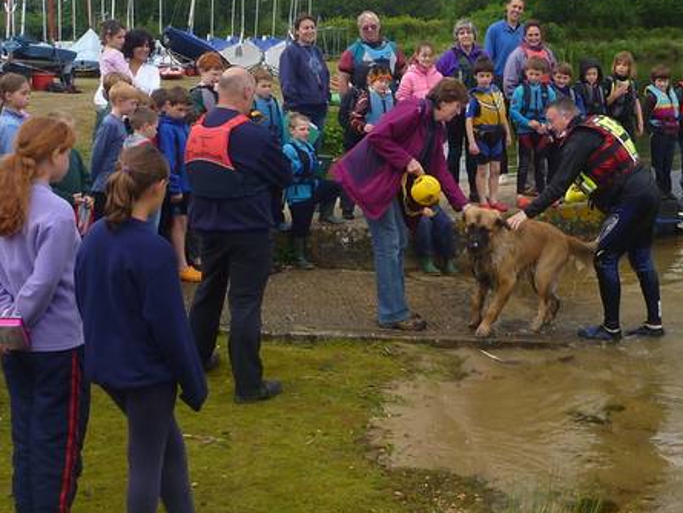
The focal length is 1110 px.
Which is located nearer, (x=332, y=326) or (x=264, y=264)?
(x=264, y=264)

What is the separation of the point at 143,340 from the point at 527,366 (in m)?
4.28

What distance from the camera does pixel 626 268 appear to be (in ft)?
39.3

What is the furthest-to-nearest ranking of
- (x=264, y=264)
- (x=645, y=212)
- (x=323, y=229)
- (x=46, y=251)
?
(x=323, y=229) → (x=645, y=212) → (x=264, y=264) → (x=46, y=251)

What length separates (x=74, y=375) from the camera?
4.85m

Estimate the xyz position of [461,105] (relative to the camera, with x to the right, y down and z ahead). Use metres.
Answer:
(0.88, -1.12, 8.11)

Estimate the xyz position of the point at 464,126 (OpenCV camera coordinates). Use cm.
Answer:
(139, -147, 1244)

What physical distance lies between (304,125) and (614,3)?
6674 centimetres

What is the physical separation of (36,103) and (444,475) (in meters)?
22.0

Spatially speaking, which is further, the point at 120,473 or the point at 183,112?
the point at 183,112

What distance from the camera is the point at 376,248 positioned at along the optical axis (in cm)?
852

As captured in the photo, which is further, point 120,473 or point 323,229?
point 323,229

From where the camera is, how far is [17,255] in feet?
15.9

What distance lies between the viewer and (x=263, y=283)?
7.03 m

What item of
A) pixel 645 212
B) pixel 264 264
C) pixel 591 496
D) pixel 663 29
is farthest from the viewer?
pixel 663 29

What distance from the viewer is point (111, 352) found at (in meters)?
4.47

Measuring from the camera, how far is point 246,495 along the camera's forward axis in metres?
5.73

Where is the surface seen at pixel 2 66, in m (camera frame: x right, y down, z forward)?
(-8.06, -4.60, 27.60)

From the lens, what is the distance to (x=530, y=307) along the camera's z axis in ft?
32.0

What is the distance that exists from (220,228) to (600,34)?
6841cm

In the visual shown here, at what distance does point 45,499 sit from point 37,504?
0.04m

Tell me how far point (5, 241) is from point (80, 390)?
70 cm

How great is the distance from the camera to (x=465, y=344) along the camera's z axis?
8561 millimetres
